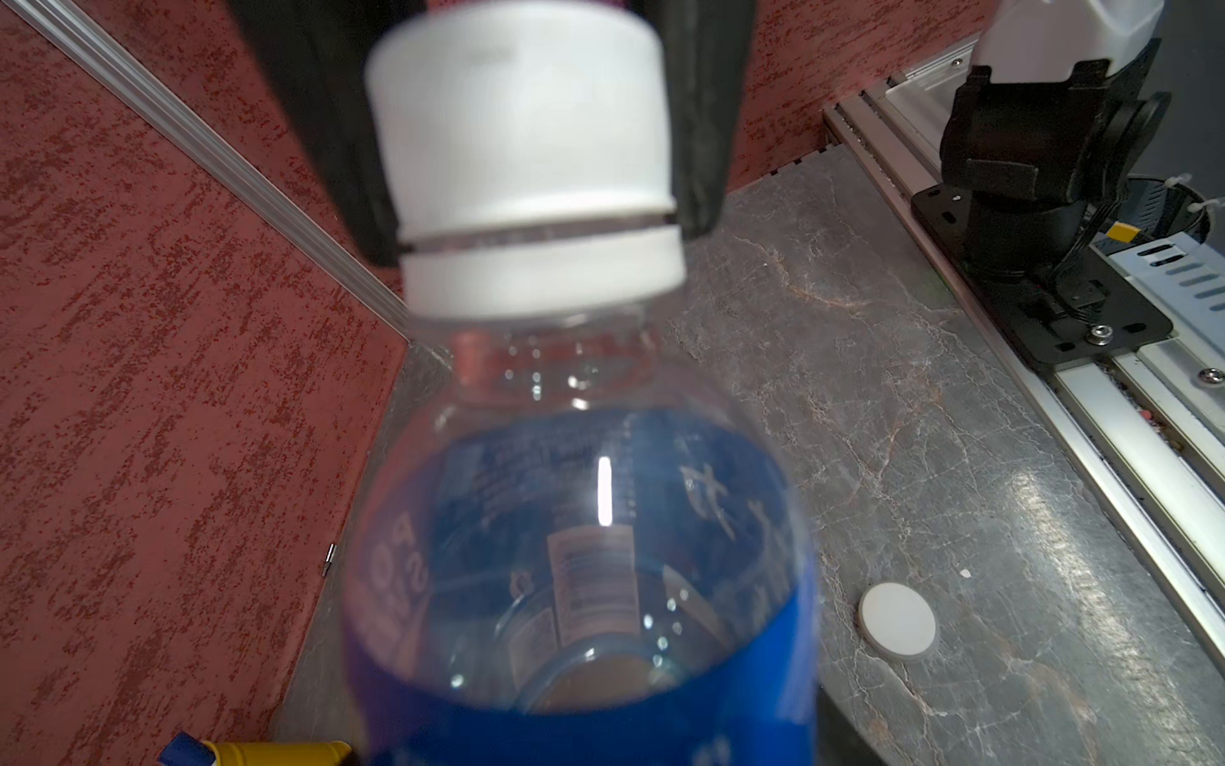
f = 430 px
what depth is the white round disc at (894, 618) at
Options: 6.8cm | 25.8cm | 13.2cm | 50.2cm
25.8cm
